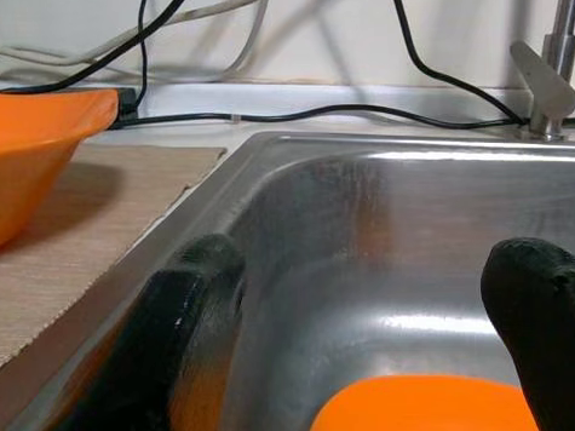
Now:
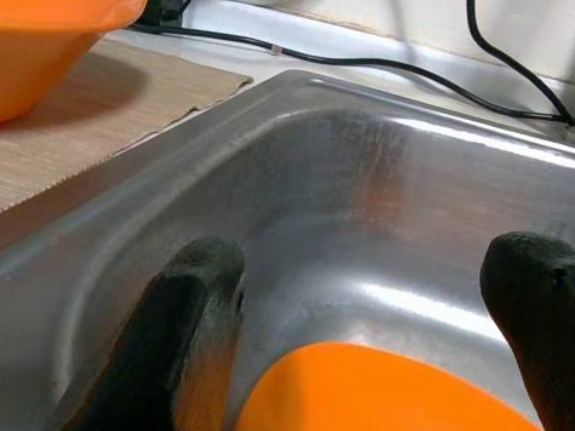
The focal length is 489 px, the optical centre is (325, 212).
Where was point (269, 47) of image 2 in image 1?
[228, 118]
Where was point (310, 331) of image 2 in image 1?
[338, 375]
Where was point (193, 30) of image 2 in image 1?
[151, 118]
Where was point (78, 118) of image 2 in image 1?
[82, 220]
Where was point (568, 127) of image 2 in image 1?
[520, 127]
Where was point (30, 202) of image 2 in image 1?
[76, 306]
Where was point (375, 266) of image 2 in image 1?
[381, 298]
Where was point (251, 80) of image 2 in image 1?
[225, 150]
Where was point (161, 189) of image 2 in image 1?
hidden
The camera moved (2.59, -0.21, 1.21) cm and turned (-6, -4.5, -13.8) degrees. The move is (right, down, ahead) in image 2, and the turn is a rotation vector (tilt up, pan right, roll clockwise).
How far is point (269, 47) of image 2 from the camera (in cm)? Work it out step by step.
Match in image 1: (228, 118)
Lens distortion: small
Without the rotation = (228, 118) rotated by (6, 4.5, 13.8) degrees = (297, 49)
Disparity in x = 297 - 269 = 28 px
Pixels from centre = 297 - 325 = -28 px
Depth = (focal length × move right - pixels from centre × move ahead) / disparity = (489 × 2.59 - (-28) × 1.21) / 28 = (1266.51 - (-33.88)) / 28 = 1300.39 / 28 = 46.4 cm
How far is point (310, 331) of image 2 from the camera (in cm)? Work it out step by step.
Match in image 1: (338, 375)
Lens distortion: small
Without the rotation = (338, 375) rotated by (6, 4.5, 13.8) degrees = (343, 324)
Disparity in x = 343 - 310 = 33 px
Pixels from centre = 343 - 325 = 18 px
Depth = (focal length × move right - pixels from centre × move ahead) / disparity = (489 × 2.59 - 18 × 1.21) / 33 = (1266.51 - 21.78) / 33 = 1244.73 / 33 = 37.7 cm
